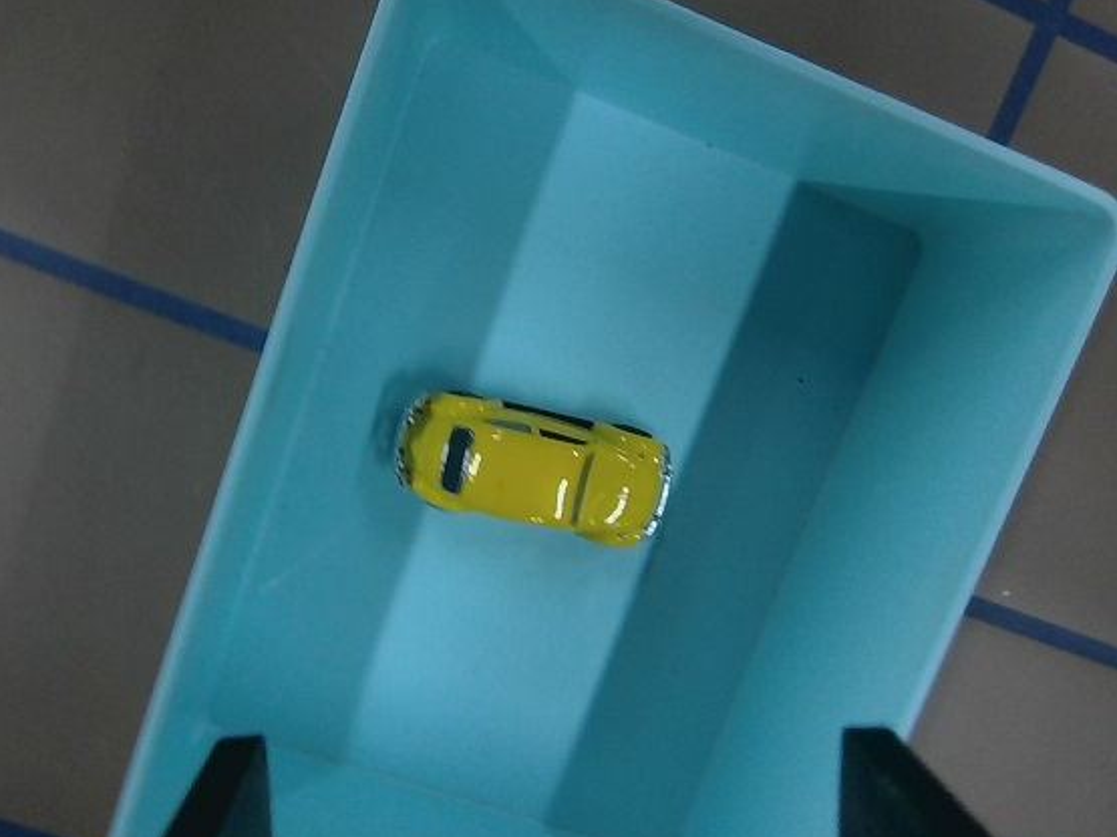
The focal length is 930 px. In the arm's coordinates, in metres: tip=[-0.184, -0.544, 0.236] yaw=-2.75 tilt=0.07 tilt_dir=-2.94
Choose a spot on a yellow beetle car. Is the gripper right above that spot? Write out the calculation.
Yellow beetle car: pixel (496, 457)
Spot straight below the gripper: (478, 508)
Gap right in the image: about 0.007 m
Gap up in the image: about 0.020 m
Image right, in the arm's axes = (cos(yaw), sin(yaw)) = (cos(-2.75), sin(-2.75)) = (-0.924, -0.382)
Image up, in the arm's axes = (-sin(yaw), cos(yaw)) = (0.382, -0.924)
Move = gap right * image right + gap up * image up = 0.007 * (-0.924, -0.382) + 0.020 * (0.382, -0.924) = (0.001, -0.021) m
Target = tip + move = (-0.184, -0.544) + (0.001, -0.021) = (-0.183, -0.565) m
Length of the move = sqrt(0.001^2 + (-0.021)^2) = 0.021 m
Lined up (within 0.02 m)? 0.021 >= 0.02, so no
